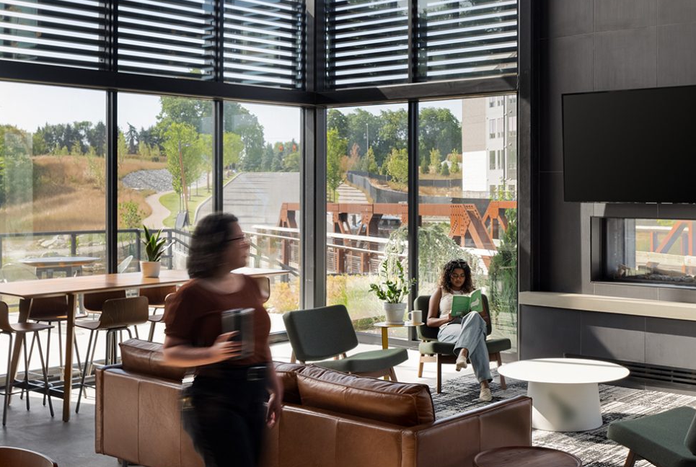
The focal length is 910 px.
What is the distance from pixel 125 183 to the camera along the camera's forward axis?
28.7ft

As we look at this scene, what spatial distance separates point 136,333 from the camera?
814 cm

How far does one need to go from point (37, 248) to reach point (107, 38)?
1975mm

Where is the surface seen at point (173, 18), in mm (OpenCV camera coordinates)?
(-1651, -2064, 8963)

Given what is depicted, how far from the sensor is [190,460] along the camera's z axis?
4.71 metres

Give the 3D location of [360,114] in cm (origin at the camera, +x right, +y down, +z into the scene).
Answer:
(15, -129, 991)

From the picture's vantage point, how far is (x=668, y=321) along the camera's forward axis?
7.31 m

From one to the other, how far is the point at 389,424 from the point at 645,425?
1.63 metres

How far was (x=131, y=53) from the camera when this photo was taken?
8676mm

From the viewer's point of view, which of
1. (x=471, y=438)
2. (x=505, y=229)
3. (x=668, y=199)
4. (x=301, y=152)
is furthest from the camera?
(x=301, y=152)

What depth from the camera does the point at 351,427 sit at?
395cm

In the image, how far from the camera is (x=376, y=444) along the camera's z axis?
12.6 feet

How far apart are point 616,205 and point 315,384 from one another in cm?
440

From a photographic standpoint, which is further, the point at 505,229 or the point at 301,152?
the point at 301,152

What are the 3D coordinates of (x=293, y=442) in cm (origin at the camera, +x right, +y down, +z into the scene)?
(-24, 94, 420)

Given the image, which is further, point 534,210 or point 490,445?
point 534,210

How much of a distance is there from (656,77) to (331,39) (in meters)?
3.93

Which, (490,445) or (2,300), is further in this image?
(2,300)

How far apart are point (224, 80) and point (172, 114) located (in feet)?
2.21

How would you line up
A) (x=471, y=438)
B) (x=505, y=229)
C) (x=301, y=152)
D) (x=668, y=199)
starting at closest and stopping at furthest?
(x=471, y=438), (x=668, y=199), (x=505, y=229), (x=301, y=152)

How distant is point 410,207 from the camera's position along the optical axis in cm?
943

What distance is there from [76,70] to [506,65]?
3.84m

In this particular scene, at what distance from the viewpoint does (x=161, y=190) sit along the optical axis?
9.02m
